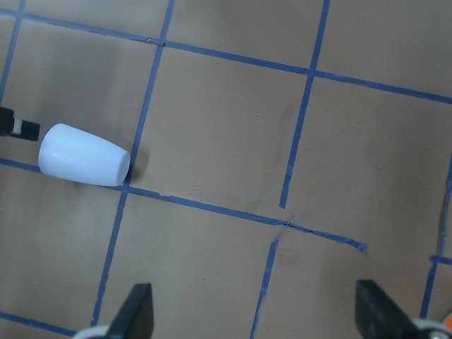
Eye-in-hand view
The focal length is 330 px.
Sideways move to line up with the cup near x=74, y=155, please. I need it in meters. 0.225 meters left
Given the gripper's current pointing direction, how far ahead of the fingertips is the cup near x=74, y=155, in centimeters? 29.4 centimeters
